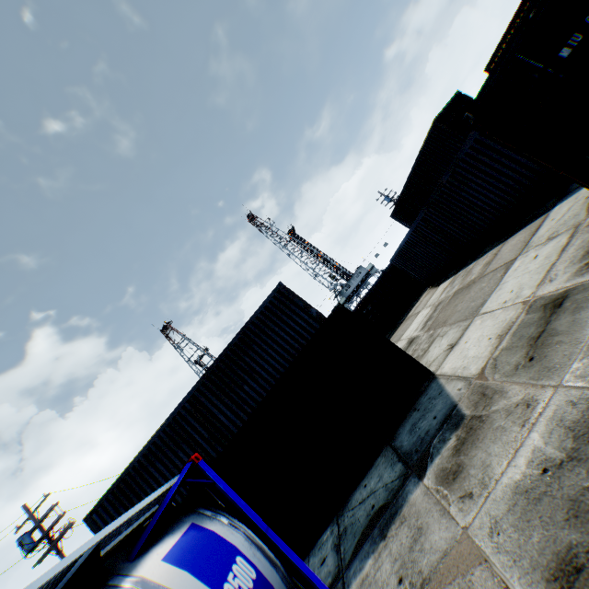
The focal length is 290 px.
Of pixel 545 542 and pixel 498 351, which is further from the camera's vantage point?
pixel 498 351

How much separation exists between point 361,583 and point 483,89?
793 centimetres

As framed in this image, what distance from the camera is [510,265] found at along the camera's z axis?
26.0 feet

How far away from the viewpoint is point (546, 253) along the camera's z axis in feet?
20.9

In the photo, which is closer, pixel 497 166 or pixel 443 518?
pixel 443 518

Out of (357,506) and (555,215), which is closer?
(357,506)

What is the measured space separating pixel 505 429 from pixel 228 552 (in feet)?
12.2

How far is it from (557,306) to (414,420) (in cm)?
355

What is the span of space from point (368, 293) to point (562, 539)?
2040 cm

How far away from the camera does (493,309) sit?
6836 millimetres

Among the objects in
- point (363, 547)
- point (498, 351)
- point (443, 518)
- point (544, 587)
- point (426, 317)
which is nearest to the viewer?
point (544, 587)

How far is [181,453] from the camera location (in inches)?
466

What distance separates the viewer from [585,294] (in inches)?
165

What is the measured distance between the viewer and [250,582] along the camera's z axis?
3.28 m

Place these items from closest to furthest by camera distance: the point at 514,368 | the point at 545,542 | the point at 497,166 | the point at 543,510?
the point at 545,542
the point at 543,510
the point at 514,368
the point at 497,166

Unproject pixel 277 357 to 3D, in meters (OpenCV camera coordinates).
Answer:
(-0.71, 2.65, 12.36)

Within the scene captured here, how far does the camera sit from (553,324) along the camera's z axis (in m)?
4.39

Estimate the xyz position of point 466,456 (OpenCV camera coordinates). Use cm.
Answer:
(239, 226, 409)

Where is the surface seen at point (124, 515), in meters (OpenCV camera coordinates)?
(-1.77, 2.31, 3.08)

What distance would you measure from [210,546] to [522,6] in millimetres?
28348

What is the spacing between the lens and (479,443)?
13.2 ft

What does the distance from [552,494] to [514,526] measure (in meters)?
0.47

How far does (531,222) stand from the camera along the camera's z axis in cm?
888
